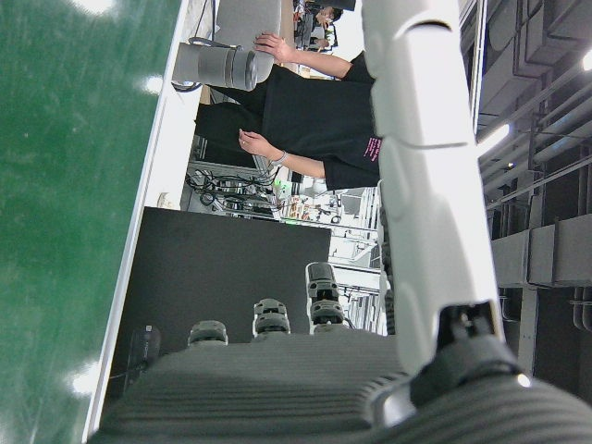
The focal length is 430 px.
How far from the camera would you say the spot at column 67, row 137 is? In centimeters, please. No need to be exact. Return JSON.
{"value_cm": 17}
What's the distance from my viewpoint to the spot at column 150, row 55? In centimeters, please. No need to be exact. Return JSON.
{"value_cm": 24}
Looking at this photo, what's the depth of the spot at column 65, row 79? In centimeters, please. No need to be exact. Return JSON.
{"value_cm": 16}
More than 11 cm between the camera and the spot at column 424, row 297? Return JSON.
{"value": false}
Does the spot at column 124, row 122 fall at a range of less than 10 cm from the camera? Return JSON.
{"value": false}
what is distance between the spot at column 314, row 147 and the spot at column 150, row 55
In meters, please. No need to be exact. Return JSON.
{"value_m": 1.67}
